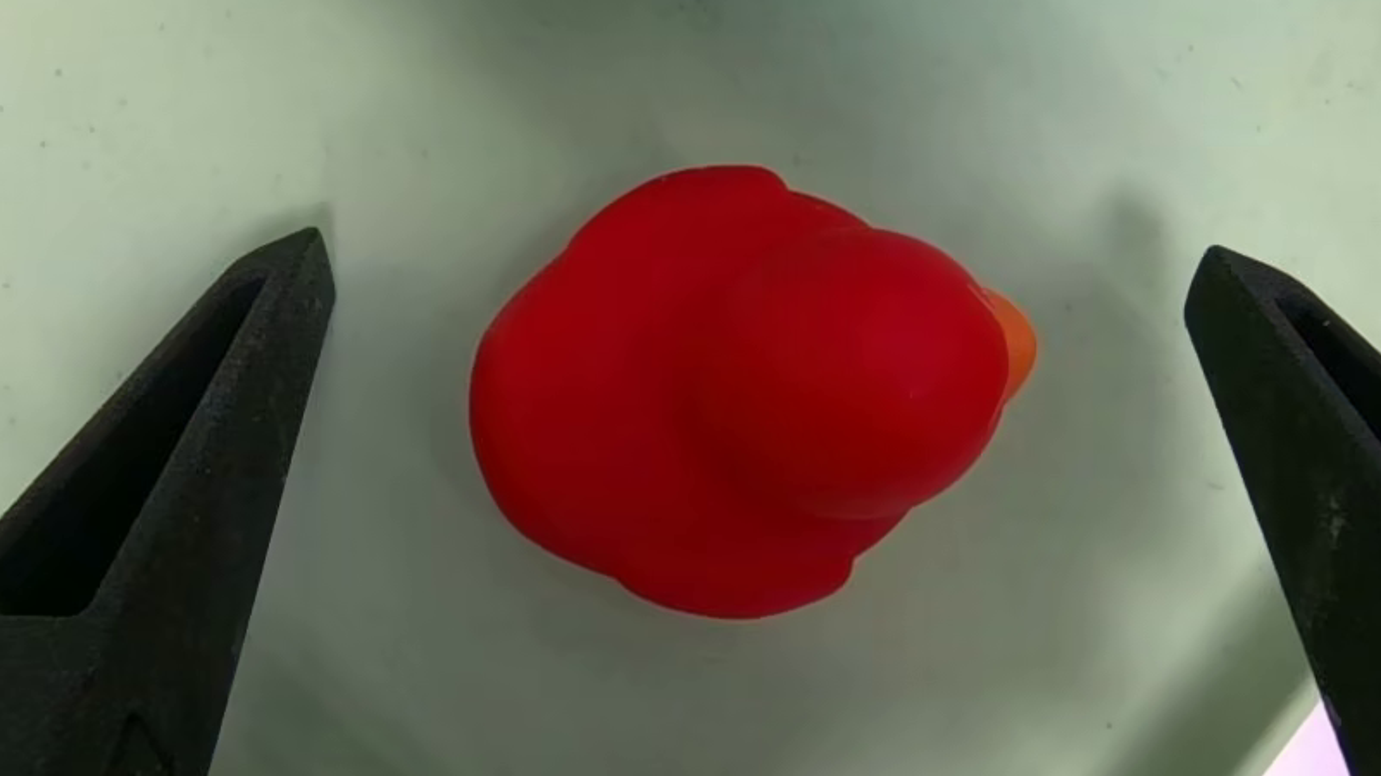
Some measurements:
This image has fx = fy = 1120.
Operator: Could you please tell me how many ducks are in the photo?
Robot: There is one duck in the photo.
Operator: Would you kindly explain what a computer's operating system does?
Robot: An operating system manages a computer's hardware and lets other programs run on it.
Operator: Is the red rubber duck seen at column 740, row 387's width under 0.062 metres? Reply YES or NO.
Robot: YES
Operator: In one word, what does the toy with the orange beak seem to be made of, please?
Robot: Rubber
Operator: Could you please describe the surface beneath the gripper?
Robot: It is a pale, greyish-white surface with a few small dark specks.
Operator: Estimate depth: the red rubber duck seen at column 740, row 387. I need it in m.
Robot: 0.101 metres
